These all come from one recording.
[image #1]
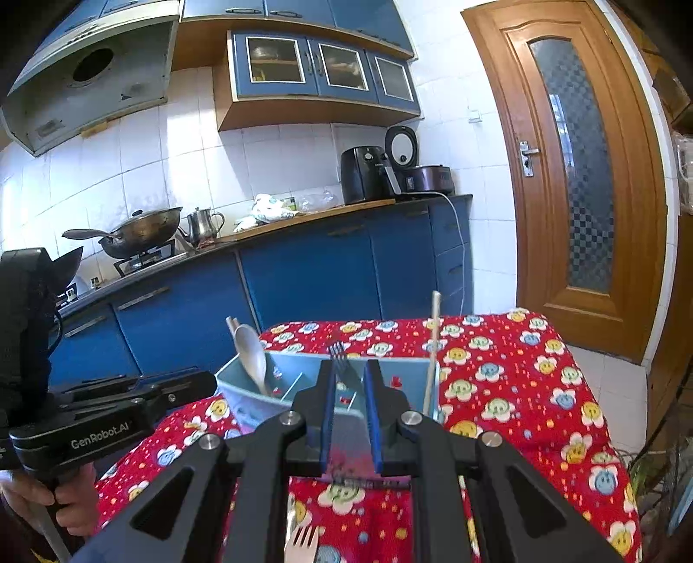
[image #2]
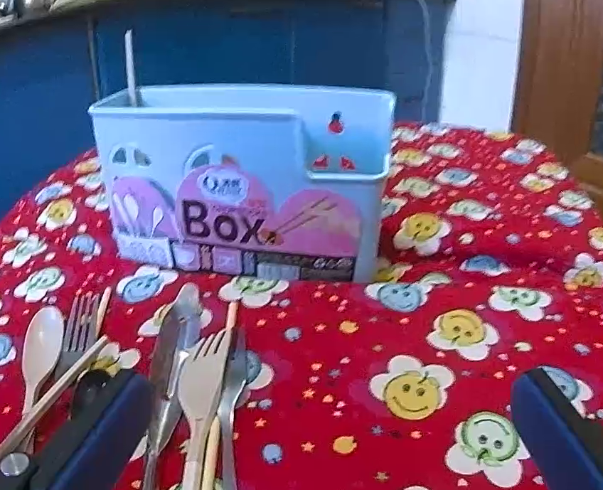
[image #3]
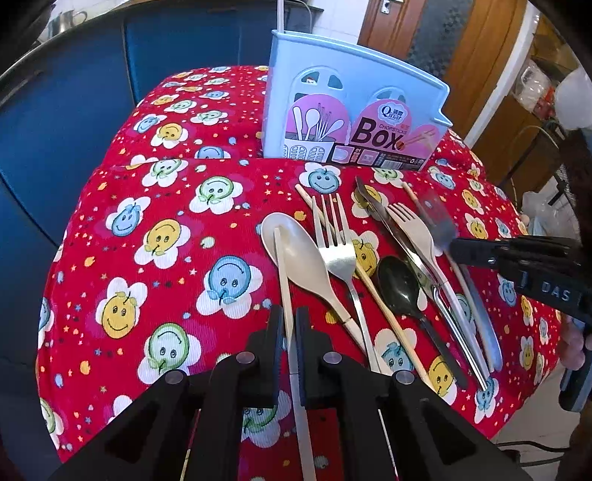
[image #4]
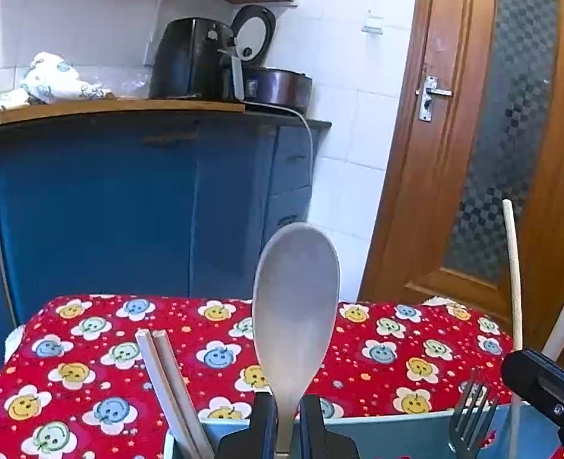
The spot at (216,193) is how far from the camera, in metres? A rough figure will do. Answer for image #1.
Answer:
1.01
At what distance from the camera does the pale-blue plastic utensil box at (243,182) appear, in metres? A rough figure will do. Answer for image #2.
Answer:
0.25
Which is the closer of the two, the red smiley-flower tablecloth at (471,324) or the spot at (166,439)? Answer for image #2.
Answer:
spot at (166,439)
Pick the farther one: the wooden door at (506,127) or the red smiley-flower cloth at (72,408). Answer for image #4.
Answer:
wooden door
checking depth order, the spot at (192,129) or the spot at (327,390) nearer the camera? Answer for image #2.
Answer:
spot at (327,390)
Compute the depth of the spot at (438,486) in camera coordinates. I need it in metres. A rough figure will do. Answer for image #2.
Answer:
0.15
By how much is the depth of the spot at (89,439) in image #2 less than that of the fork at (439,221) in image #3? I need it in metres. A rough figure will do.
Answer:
0.10
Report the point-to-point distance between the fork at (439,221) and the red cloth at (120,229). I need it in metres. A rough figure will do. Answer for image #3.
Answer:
0.26
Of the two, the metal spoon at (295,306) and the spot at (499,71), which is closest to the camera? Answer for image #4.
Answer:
metal spoon at (295,306)
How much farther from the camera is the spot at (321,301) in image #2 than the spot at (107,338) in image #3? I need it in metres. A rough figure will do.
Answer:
0.16
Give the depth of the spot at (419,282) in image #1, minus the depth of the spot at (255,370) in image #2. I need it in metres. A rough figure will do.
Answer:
0.94
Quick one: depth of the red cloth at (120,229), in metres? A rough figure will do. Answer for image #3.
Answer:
0.13
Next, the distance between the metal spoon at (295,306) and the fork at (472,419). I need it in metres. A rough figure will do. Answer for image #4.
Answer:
0.10
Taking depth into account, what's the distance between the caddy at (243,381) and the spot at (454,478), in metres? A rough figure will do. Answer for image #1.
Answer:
0.24
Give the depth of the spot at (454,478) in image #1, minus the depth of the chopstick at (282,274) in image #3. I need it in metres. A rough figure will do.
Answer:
-0.08
